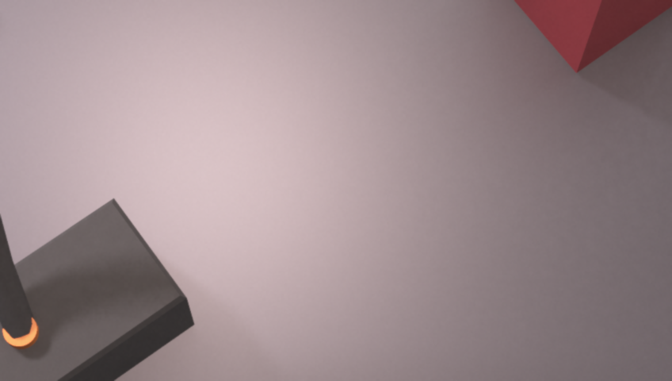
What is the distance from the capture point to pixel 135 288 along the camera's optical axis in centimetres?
69.0

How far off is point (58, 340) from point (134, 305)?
34 millimetres

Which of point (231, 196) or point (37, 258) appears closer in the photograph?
point (37, 258)

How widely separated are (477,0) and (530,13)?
0.027 meters

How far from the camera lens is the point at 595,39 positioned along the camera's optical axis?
746 millimetres

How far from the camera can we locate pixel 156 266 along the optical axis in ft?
2.275

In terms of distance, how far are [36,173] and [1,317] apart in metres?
0.101

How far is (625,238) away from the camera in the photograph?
0.748 meters

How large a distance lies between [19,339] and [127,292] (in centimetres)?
4.9

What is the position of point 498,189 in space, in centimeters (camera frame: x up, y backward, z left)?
(0.1, -75.6, -7.5)

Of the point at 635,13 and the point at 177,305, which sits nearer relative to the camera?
the point at 177,305

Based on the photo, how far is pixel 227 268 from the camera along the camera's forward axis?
742 millimetres

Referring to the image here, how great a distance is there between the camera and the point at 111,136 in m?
0.764

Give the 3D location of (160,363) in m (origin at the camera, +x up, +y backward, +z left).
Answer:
(-0.077, -0.727, 0.078)

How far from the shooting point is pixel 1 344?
0.682 metres

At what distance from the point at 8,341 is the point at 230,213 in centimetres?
12.6

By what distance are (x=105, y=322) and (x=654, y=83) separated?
11.16 inches

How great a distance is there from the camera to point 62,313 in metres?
0.686

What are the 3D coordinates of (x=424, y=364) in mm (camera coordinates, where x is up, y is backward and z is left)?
(-77, -727, -39)

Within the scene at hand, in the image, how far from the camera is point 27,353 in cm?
68.0

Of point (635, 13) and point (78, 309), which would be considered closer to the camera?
point (78, 309)
